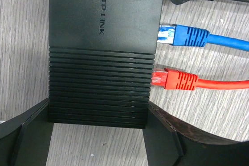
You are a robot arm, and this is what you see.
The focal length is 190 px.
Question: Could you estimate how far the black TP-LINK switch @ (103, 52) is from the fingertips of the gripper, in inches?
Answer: 1.9 inches

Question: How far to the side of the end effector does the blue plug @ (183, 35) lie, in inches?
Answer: right: 2.2 inches

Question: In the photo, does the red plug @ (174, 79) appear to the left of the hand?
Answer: no

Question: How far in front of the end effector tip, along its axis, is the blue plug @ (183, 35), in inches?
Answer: 0.6 inches

